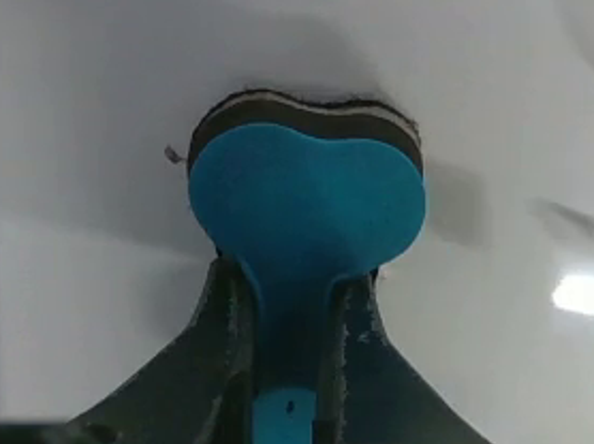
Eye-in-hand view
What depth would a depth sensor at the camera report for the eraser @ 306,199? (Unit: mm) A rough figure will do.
From the viewpoint of this photo, the eraser @ 306,199 is 125 millimeters away.
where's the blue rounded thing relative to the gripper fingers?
Its narrow part is between the two dark gripper fingers, with the wide rounded end sticking out past them.
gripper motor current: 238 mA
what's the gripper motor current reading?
The gripper motor current reads 238 mA.
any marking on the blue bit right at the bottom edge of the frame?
a small dark spot
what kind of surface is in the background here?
smooth, shiny white surface
